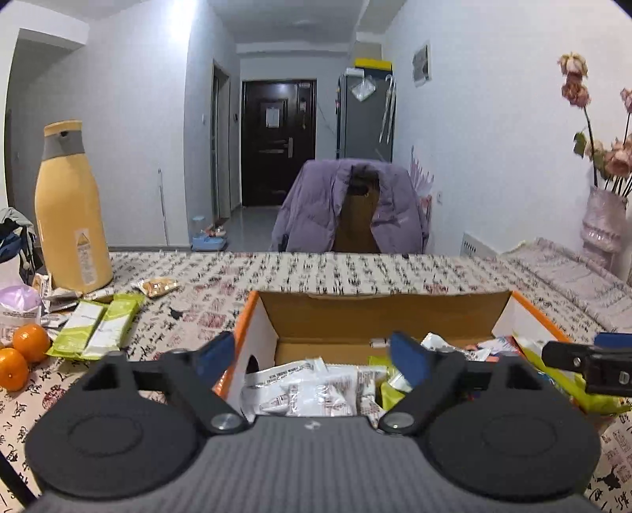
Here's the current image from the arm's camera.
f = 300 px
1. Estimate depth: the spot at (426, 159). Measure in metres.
1.97 meters
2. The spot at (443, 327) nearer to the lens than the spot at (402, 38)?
yep
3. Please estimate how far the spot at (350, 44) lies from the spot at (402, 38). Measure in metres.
1.50 meters
